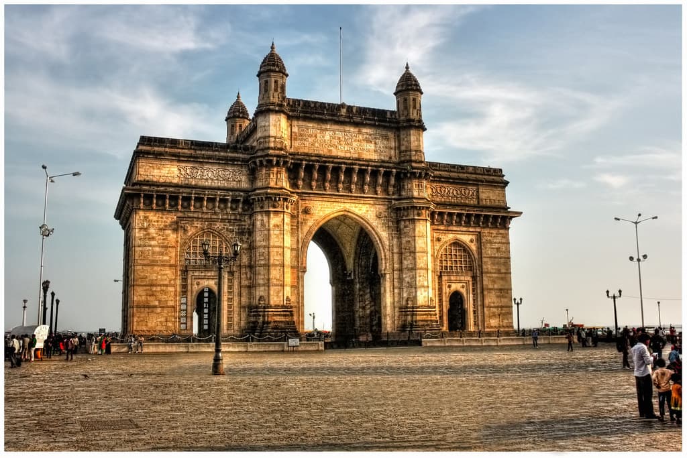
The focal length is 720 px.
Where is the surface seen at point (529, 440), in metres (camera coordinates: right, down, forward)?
(2.60, 2.95, 9.99)

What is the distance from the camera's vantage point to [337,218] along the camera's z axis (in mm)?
45062

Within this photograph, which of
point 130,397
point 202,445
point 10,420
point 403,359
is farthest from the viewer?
point 403,359

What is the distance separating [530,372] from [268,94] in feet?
82.2

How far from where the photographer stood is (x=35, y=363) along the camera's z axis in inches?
1121

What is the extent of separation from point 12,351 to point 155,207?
544 inches

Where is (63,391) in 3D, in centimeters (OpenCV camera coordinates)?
(-651, 377, 1664)

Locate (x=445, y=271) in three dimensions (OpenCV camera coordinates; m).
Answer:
(6.59, 2.74, 46.38)

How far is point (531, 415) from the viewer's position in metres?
12.2

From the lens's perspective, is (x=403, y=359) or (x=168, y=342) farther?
(x=168, y=342)

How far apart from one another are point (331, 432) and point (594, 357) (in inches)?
825

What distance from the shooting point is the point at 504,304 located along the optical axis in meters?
47.4

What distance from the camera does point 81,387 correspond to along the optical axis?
1742 cm

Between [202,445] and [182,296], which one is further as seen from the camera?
[182,296]

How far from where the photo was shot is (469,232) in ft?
155

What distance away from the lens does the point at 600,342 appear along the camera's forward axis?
46.2 metres

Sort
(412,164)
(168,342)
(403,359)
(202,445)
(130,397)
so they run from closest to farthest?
(202,445), (130,397), (403,359), (168,342), (412,164)

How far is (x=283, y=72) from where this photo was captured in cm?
4156

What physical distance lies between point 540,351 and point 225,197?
18.7 meters

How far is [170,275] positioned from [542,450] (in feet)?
104

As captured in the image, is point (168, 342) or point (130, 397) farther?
point (168, 342)

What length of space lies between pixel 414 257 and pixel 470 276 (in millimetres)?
6125

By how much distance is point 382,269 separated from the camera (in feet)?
143
